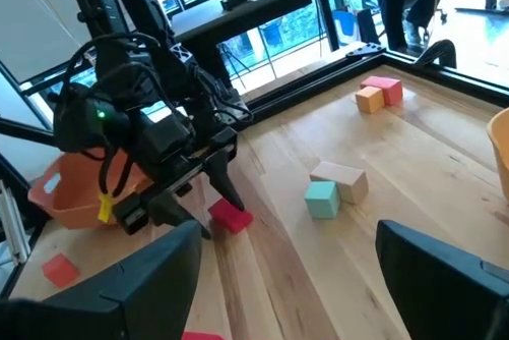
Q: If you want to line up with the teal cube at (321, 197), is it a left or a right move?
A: Easy: right.
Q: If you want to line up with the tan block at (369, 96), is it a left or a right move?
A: Easy: right.
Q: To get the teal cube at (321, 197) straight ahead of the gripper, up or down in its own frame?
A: It's down.
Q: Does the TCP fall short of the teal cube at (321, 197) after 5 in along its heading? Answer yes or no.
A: yes
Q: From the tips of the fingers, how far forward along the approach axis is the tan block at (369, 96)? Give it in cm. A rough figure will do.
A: The tan block at (369, 96) is 42 cm ahead.
